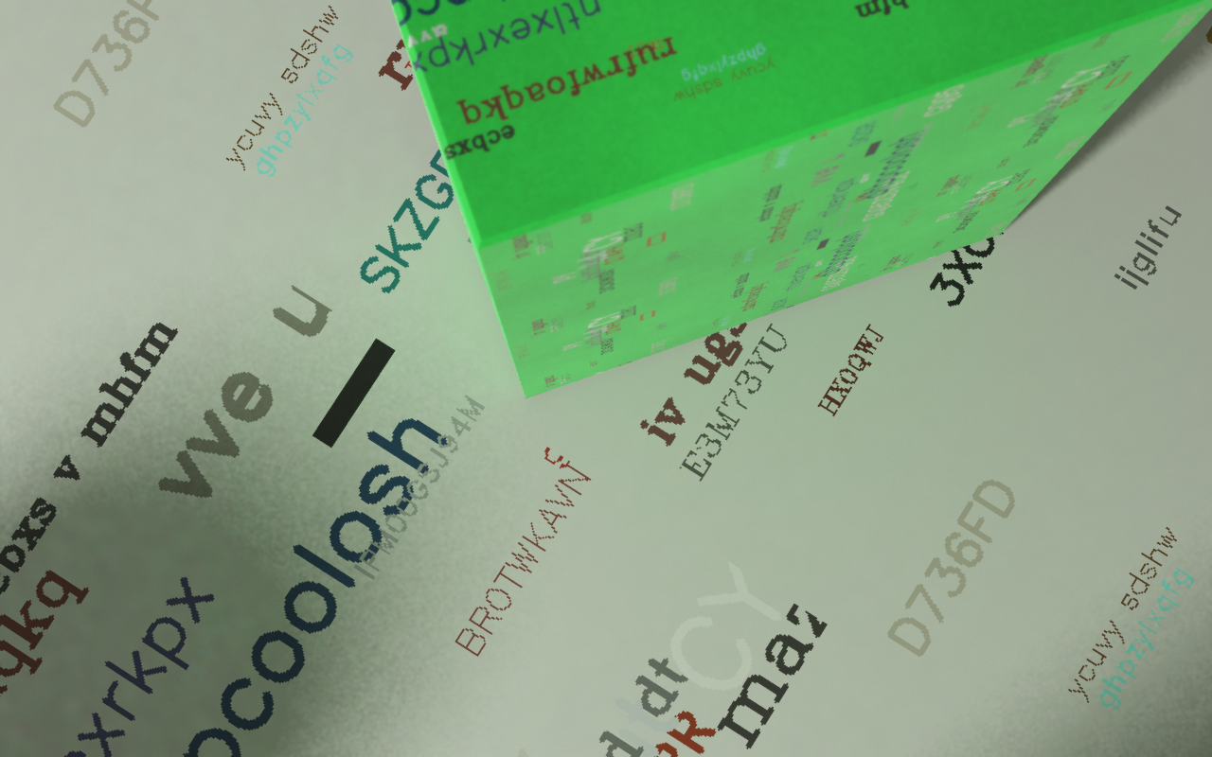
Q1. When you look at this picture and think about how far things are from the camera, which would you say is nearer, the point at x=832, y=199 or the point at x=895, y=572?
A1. The point at x=832, y=199 and the point at x=895, y=572 differ in depth, and the closer of them is the point at x=832, y=199.

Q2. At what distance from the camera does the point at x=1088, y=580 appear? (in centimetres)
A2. The point at x=1088, y=580 appears at a camera distance of 40.1 cm.

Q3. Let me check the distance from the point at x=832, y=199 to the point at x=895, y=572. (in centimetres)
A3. Measured point to point, the point at x=832, y=199 and the point at x=895, y=572 are 11.5 cm apart.

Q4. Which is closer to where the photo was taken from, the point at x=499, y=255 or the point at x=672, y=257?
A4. Depth-wise, of the point at x=499, y=255 and the point at x=672, y=257, the nearer is the point at x=499, y=255.

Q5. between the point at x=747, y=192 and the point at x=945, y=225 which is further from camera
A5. Between the point at x=945, y=225 and the point at x=747, y=192, the one that lies farther from the camera is the point at x=945, y=225.

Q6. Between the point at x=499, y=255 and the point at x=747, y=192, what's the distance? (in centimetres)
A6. distance from the point at x=499, y=255 to the point at x=747, y=192 is roughly 3.6 cm

